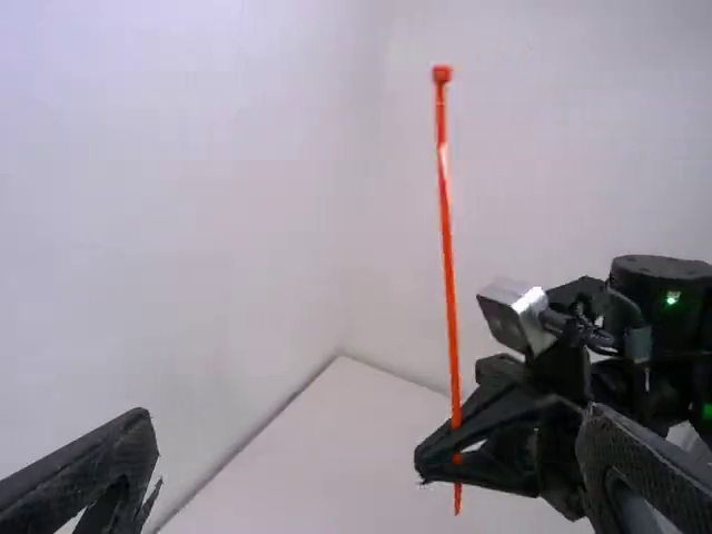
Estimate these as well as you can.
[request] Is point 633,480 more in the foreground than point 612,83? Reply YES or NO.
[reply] YES
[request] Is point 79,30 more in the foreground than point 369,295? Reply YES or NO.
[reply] YES
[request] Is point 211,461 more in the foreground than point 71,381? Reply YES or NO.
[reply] NO
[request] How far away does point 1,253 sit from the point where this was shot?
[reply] 0.337 metres
